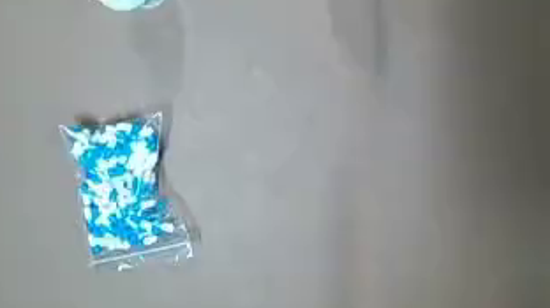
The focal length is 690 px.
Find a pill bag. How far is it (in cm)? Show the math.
Pixel: (133, 226)
Opposite edges: (113, 121), (144, 260)
Size in pixels = √((144 − 113)² + (260 − 121)²) = 142 px
Physical size ≈ 13.0 cm
Depth = focal length × physical size ÷ size in pixels = 690 × 13.0 ÷ 142 = 63.2 cm
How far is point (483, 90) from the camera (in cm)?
59.6
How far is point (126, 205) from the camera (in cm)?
60.2
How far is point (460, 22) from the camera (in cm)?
58.6
